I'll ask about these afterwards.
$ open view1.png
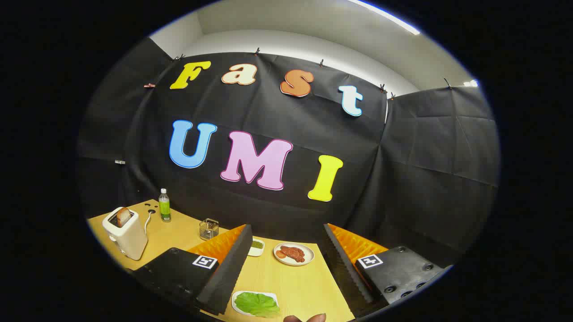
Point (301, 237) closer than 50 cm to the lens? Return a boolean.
false

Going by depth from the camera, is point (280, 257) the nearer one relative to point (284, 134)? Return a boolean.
true

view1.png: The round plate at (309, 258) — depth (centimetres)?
56.4

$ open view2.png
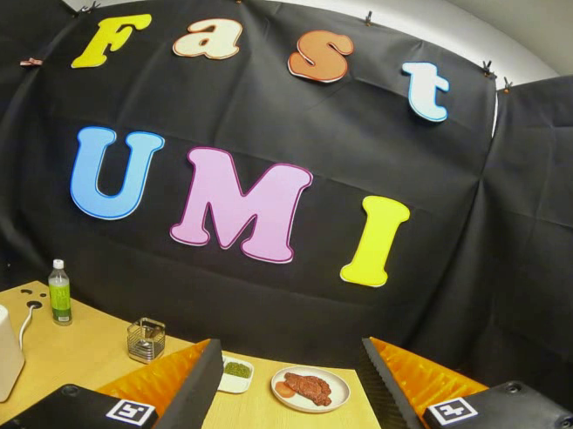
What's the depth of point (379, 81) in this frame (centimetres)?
82.9

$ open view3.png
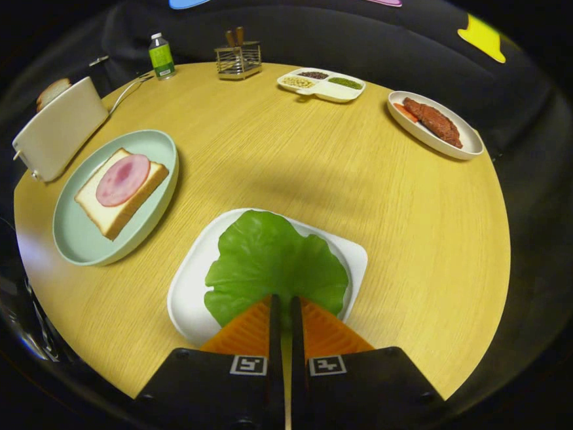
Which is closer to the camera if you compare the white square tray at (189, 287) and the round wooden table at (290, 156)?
white square tray

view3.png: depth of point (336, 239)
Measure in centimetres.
18.2

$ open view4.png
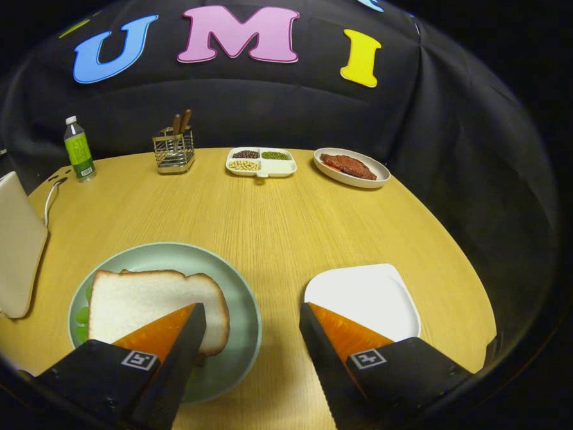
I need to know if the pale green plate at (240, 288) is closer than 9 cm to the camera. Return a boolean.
false

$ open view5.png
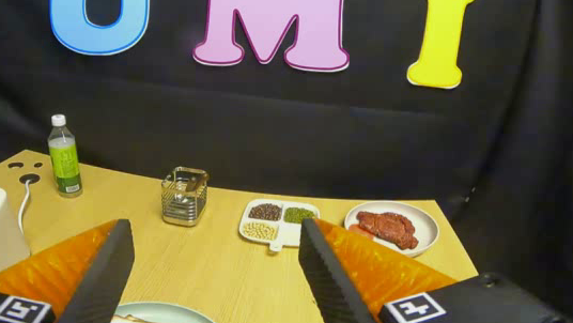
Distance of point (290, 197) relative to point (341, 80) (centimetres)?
33.0

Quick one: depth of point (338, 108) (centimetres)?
80.4

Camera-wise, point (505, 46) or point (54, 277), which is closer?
point (54, 277)

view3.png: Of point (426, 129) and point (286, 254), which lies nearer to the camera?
point (286, 254)

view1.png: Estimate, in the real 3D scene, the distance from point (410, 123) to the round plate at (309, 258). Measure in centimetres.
113.0

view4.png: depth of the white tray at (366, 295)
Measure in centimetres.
22.4

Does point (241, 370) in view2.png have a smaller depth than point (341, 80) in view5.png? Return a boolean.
true

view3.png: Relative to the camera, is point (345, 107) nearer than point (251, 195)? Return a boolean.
false

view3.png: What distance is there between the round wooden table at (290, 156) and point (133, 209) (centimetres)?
19.6

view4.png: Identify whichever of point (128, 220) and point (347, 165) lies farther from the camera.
point (347, 165)

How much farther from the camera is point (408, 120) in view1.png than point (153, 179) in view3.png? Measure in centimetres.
52.2

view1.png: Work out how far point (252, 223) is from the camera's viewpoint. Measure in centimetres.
77.9

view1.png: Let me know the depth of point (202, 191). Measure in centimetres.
73.6

